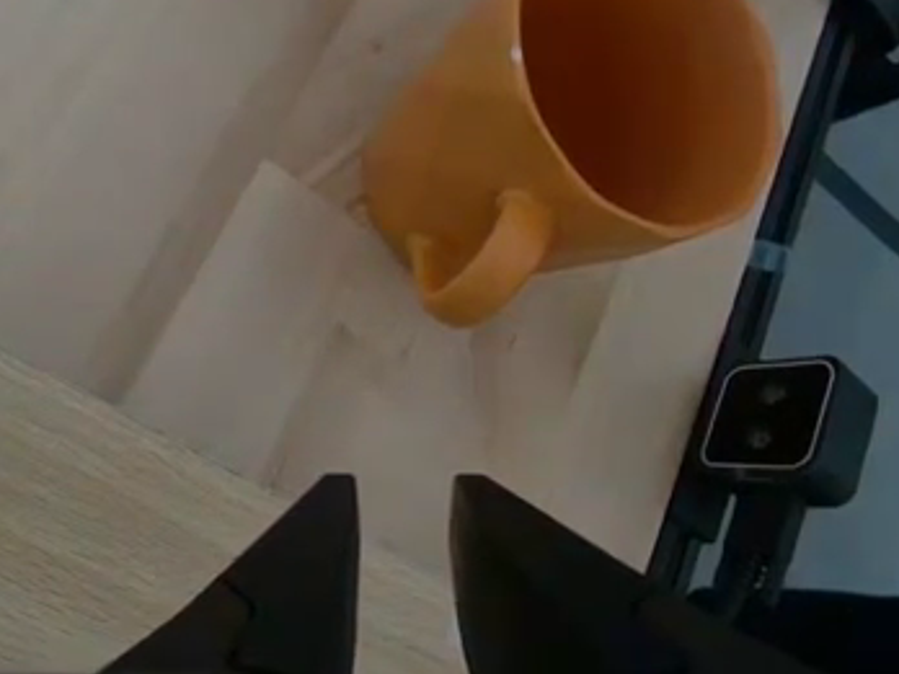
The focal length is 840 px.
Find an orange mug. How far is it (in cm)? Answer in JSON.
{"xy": [626, 156], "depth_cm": 26.4}
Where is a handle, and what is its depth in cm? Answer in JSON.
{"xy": [466, 295], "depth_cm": 21.2}
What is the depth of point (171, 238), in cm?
25.8
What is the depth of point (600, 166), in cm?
27.2
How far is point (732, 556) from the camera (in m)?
0.306
